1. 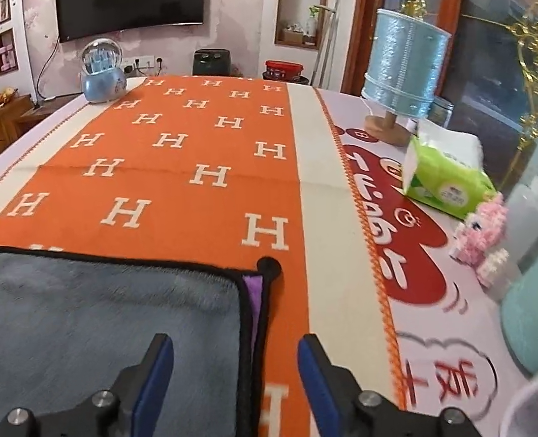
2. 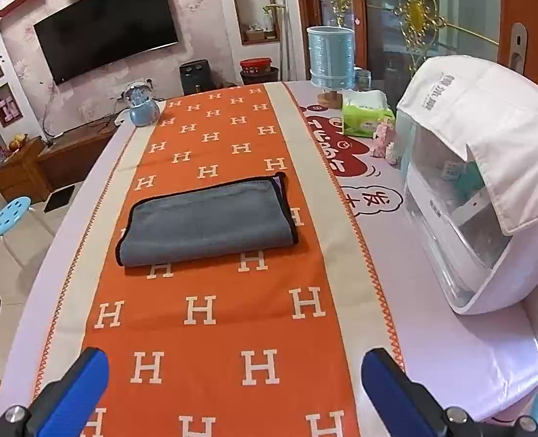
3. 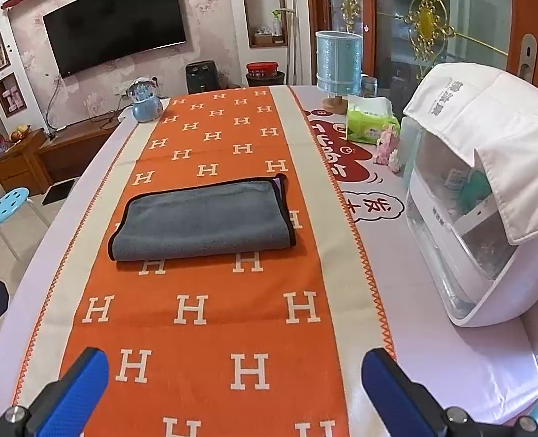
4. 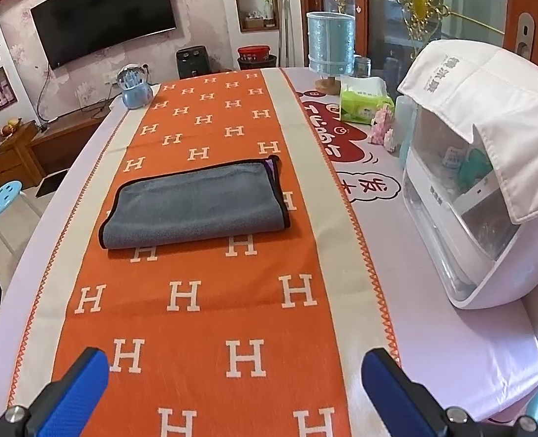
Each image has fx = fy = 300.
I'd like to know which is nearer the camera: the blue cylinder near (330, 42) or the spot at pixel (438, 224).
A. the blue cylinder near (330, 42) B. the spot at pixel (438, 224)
B. the spot at pixel (438, 224)
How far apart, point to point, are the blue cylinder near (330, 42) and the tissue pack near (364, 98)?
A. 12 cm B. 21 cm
B. 21 cm
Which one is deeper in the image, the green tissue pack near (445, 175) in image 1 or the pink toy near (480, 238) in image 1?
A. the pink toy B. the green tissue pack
B. the green tissue pack
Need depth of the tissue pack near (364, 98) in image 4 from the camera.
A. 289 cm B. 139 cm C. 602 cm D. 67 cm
D. 67 cm
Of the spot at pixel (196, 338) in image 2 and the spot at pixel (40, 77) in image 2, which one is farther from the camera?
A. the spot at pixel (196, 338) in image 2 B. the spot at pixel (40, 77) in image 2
B. the spot at pixel (40, 77) in image 2
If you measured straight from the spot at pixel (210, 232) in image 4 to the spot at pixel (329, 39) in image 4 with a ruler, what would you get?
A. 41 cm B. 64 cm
B. 64 cm
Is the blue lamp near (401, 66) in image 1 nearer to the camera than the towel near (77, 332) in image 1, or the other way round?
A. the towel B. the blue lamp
A. the towel
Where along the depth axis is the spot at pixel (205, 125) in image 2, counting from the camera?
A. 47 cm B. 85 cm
B. 85 cm
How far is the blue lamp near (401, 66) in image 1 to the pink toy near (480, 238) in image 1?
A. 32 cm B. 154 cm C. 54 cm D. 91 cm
A. 32 cm
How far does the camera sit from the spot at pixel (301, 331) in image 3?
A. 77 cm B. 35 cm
B. 35 cm
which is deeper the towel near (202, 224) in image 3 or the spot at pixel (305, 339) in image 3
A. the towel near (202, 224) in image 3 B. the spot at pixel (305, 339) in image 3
A. the towel near (202, 224) in image 3
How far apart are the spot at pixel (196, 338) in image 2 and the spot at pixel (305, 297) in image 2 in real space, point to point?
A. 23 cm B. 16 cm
B. 16 cm
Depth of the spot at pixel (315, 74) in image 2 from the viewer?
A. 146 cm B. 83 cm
B. 83 cm
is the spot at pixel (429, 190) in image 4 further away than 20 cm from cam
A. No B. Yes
B. Yes
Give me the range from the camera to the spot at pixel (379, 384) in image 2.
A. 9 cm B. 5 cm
A. 9 cm
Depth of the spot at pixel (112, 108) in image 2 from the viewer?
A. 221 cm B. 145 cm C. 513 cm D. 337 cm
A. 221 cm
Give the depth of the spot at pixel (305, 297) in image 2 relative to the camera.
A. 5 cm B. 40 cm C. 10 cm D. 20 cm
B. 40 cm
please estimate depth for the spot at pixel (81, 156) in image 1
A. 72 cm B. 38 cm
B. 38 cm
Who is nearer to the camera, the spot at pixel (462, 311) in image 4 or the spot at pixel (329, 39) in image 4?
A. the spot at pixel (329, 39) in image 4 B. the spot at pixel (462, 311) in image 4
B. the spot at pixel (462, 311) in image 4
